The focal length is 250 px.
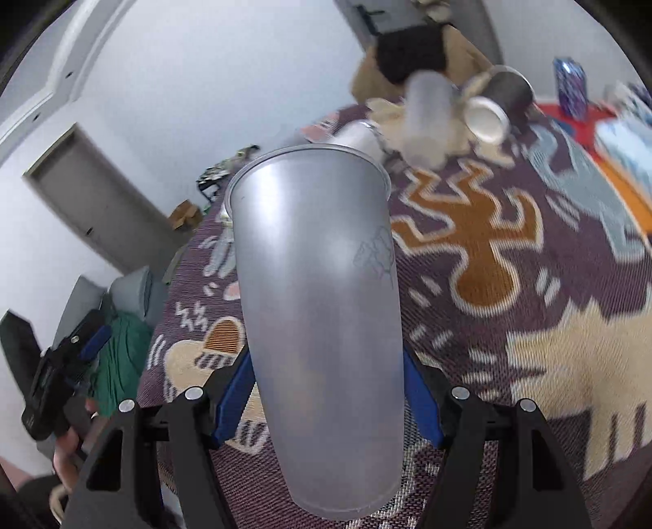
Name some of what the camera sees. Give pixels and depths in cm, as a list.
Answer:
- grey cup (318, 293): 8.9 cm

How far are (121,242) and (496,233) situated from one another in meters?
2.841

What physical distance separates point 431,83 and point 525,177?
208 millimetres

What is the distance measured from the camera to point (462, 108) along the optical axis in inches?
11.27

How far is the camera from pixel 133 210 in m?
1.992

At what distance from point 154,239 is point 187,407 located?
9.636 feet

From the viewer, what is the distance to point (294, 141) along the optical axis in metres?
0.362

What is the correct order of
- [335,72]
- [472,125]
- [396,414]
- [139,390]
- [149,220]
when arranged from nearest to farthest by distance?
[396,414], [472,125], [139,390], [335,72], [149,220]

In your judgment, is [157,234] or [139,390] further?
[157,234]

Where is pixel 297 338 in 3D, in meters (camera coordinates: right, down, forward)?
(-0.010, 0.022, 0.088)

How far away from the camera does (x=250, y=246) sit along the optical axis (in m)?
0.098

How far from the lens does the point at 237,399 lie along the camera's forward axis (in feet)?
0.269

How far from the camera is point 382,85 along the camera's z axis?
2.377 ft

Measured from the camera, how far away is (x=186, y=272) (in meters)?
0.378

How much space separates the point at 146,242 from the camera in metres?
2.195

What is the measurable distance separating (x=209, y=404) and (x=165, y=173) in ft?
8.871

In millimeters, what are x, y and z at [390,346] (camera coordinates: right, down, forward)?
(27, 28, 97)

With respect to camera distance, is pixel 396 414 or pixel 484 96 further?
pixel 484 96
